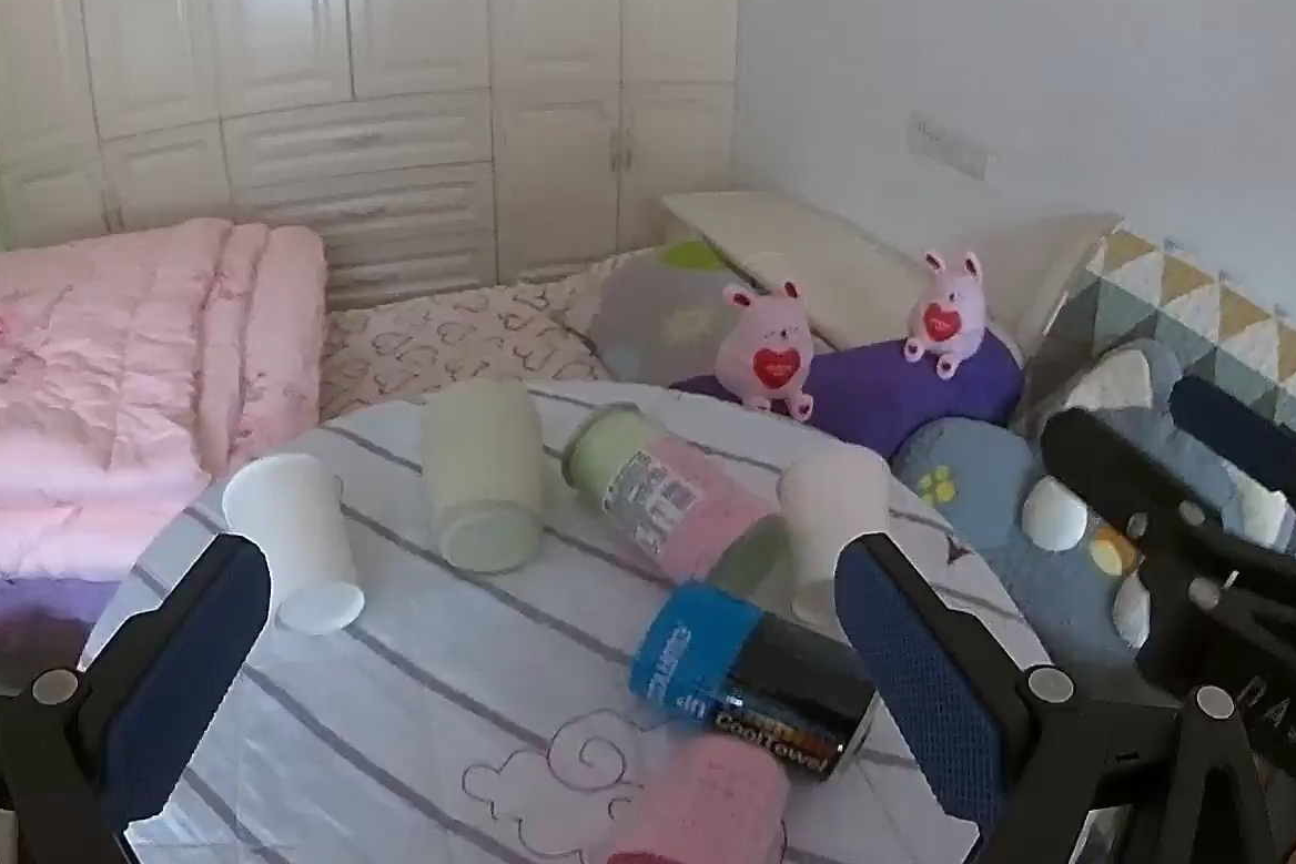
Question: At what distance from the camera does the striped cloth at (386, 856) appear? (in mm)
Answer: Around 227 mm

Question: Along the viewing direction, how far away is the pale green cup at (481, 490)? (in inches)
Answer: Around 14.5 in

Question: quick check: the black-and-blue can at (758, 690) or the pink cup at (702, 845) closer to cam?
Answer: The pink cup

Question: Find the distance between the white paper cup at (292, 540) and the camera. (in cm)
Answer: Around 33.0 cm

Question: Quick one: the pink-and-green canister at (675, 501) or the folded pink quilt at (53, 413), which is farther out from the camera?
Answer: The folded pink quilt

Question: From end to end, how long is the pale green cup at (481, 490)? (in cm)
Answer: Around 12.2 cm

